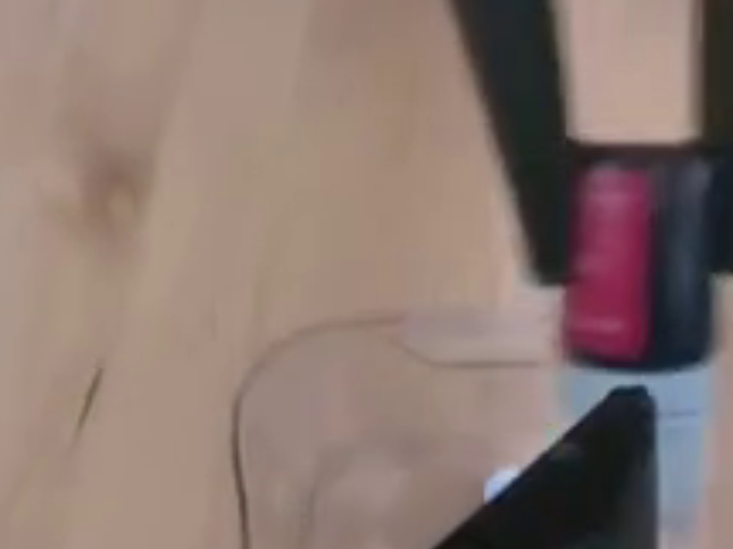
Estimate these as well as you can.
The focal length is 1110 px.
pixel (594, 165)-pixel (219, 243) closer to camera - pixel (594, 165)
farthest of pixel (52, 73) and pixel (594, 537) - pixel (52, 73)
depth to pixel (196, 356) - 45 centimetres
